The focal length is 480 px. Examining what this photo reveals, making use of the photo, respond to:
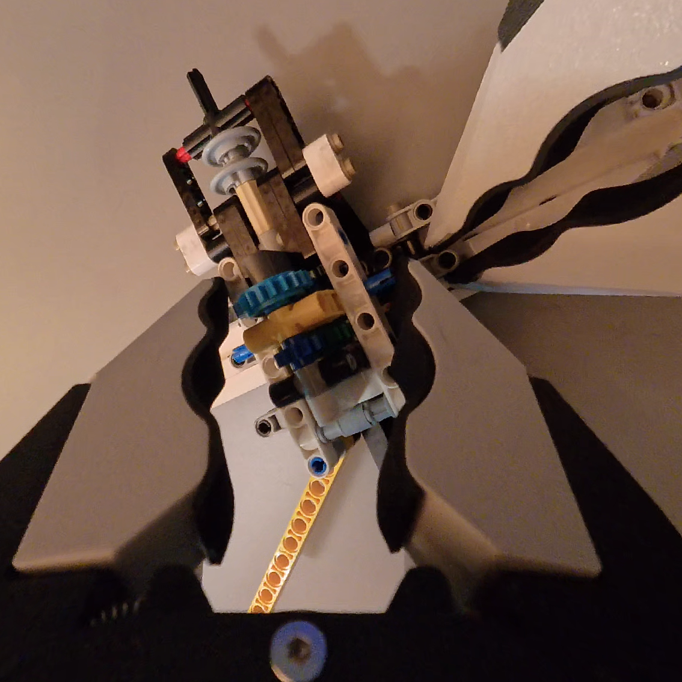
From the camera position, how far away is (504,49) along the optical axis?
0.311 feet

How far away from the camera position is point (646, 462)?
168 mm

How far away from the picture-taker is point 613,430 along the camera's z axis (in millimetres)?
167

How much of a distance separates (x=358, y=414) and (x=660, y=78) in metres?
0.10

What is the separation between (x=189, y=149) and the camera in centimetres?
14.2

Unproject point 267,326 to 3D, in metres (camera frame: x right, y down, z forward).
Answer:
(-0.020, -0.004, 0.126)

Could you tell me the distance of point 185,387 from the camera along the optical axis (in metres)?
0.09

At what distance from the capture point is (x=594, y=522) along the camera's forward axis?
72 mm

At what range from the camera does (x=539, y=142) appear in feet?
0.33

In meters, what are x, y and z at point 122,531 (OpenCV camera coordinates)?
(-0.030, 0.026, 0.065)

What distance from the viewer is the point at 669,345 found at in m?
0.16

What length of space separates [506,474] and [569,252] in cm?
5.9

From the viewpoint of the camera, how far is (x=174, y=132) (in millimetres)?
175

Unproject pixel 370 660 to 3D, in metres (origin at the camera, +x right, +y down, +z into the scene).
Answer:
(0.003, 0.033, 0.051)
